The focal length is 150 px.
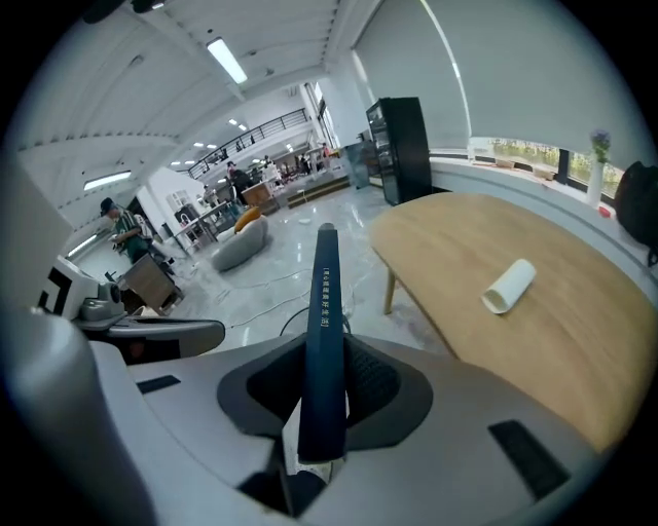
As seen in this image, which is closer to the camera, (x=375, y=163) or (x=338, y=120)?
(x=375, y=163)

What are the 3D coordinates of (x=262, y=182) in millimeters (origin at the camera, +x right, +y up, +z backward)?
(-1480, 1764, -3125)

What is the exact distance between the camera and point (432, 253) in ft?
0.893

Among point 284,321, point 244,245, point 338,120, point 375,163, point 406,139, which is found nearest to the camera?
point 284,321

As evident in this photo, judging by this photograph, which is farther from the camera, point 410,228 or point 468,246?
point 410,228

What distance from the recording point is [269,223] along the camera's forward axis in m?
2.792

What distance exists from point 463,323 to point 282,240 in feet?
6.104

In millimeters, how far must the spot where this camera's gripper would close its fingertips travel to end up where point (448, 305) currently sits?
193

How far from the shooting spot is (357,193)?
2.481 m

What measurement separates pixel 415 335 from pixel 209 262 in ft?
9.820

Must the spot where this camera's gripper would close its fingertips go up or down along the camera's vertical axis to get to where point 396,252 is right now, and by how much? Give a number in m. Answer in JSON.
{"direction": "up", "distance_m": 0.071}

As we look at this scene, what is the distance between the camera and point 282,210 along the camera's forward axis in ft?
11.157

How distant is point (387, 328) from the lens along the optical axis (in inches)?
24.57

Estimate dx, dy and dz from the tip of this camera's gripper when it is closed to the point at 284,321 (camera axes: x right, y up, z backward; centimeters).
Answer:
(-24.8, -29.5, -73.8)

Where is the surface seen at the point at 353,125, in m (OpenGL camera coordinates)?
(0.523, 2.881, -2.678)

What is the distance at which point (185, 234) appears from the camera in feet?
11.552

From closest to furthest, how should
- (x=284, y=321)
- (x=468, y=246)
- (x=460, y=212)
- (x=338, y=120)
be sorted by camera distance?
1. (x=468, y=246)
2. (x=460, y=212)
3. (x=284, y=321)
4. (x=338, y=120)

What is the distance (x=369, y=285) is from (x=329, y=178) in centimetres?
354.5

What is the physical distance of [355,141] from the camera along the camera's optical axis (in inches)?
117.57

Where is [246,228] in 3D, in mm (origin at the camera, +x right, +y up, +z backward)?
(-897, 351, -1561)

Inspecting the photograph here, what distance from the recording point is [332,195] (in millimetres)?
2912

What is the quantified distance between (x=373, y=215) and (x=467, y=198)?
122.8 cm

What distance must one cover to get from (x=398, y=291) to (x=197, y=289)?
222.7 centimetres

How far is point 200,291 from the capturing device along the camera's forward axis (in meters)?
1.554

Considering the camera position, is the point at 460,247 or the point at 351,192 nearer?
the point at 460,247

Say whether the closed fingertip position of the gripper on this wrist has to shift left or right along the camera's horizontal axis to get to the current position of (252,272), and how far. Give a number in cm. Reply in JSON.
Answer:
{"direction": "left", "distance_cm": 74.5}

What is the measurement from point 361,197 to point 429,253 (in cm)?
217.0
